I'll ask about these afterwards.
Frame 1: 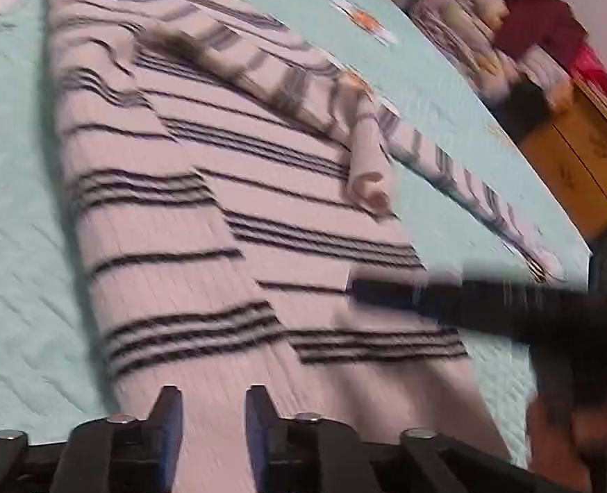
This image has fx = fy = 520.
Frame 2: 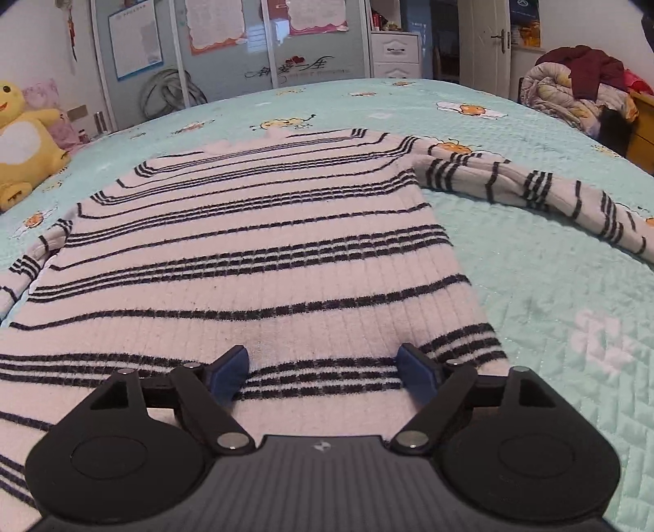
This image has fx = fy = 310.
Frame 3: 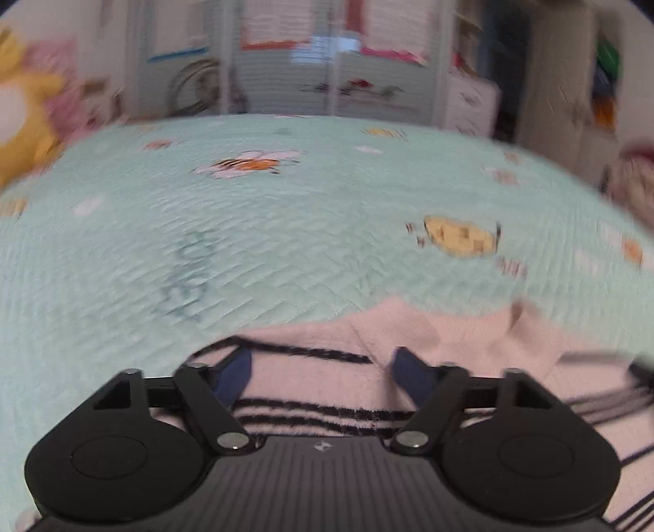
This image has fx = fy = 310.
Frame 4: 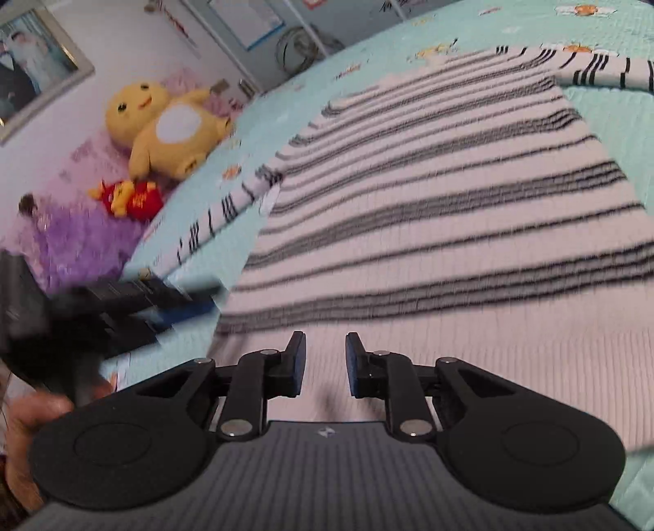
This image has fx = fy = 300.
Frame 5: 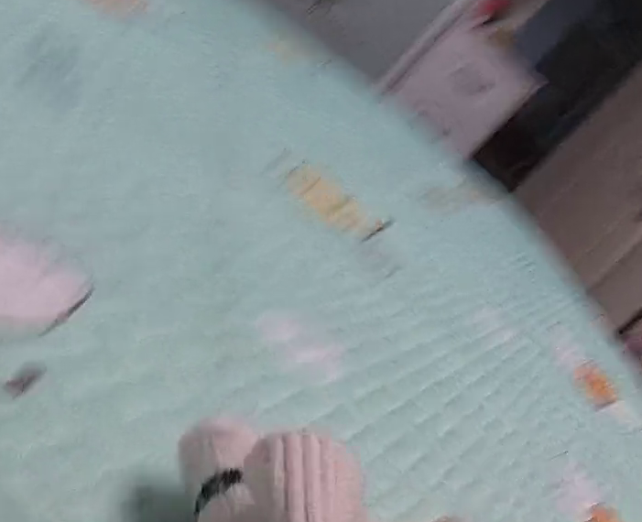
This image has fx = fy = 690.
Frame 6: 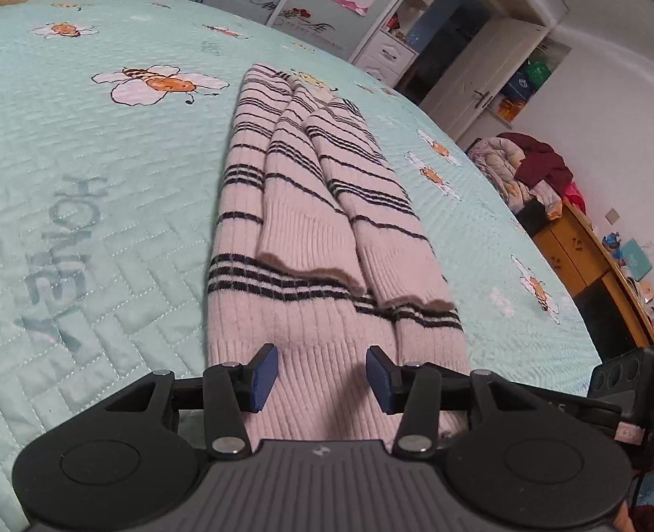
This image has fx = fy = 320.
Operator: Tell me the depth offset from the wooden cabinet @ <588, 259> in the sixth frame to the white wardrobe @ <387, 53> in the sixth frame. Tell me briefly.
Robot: 881 millimetres behind.
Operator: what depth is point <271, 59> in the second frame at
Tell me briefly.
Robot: About 1715 millimetres from the camera.
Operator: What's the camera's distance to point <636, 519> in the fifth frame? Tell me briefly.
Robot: 554 millimetres or so.
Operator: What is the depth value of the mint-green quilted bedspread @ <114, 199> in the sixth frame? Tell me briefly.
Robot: It's 167 millimetres away.
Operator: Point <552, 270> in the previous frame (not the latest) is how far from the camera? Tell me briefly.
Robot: Depth: 1274 millimetres.
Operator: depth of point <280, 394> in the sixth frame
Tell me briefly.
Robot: It's about 139 millimetres away.
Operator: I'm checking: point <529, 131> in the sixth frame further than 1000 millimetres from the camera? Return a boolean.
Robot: true
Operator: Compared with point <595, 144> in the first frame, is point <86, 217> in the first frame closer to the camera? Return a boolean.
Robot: true
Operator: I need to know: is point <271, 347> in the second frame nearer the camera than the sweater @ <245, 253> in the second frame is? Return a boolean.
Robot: true
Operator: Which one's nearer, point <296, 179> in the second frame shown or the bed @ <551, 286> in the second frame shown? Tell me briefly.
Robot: Pretty sure it's the bed @ <551, 286> in the second frame shown.
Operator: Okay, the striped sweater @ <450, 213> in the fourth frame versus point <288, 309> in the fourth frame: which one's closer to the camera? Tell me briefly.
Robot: Closer: the striped sweater @ <450, 213> in the fourth frame
